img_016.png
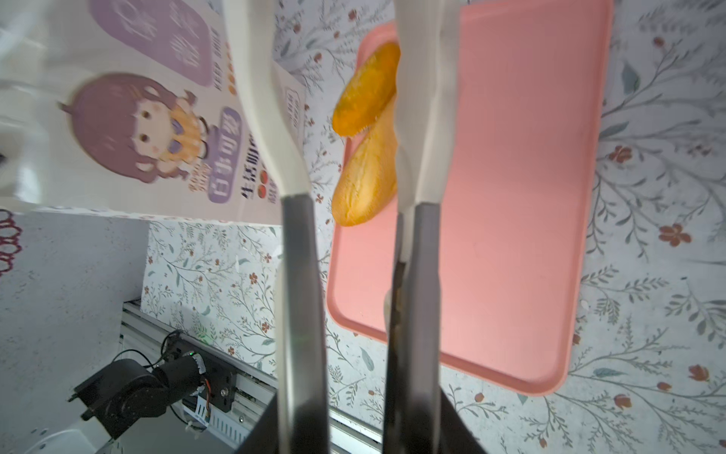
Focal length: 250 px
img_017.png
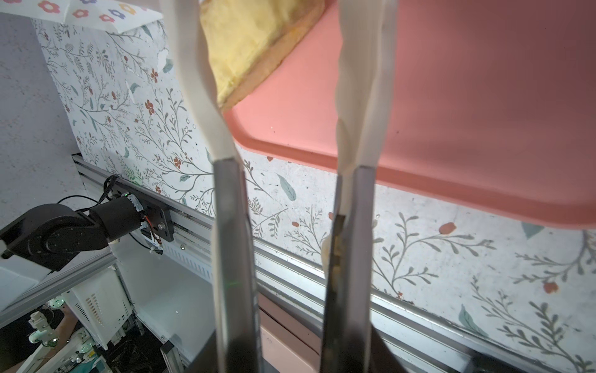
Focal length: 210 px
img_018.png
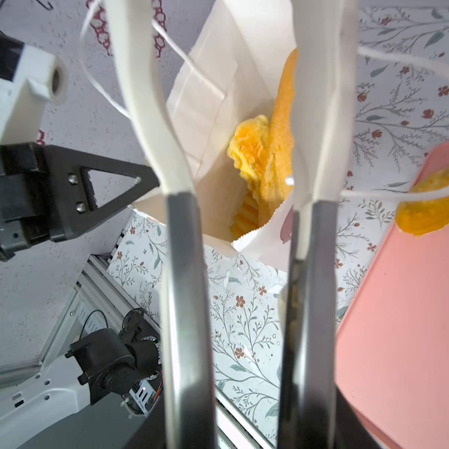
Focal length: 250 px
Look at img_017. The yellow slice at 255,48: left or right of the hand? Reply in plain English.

To bring the tool in line with the yellow slice at 255,48, nudge it left.

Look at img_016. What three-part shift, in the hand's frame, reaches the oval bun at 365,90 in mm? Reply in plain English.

In the end effector's own frame, reaching the oval bun at 365,90 takes a move of 9 mm to the right, 82 mm up and 266 mm forward.

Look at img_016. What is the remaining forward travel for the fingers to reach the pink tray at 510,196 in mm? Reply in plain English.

Projected onto the approach axis, the distance from the fingertips to the pink tray at 510,196 comes to 186 mm.

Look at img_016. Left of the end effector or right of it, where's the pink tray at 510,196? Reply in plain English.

With the gripper as reference, the pink tray at 510,196 sits to the right.

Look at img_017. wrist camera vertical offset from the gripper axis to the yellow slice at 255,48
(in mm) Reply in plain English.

In tool coordinates, the vertical delta from the gripper's pointing axis to the yellow slice at 255,48 is 97 mm up.

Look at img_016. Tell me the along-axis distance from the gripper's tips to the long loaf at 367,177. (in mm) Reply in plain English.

Counting only the direction the gripper points, the long loaf at 367,177 is ahead of the jaw tips by 218 mm.

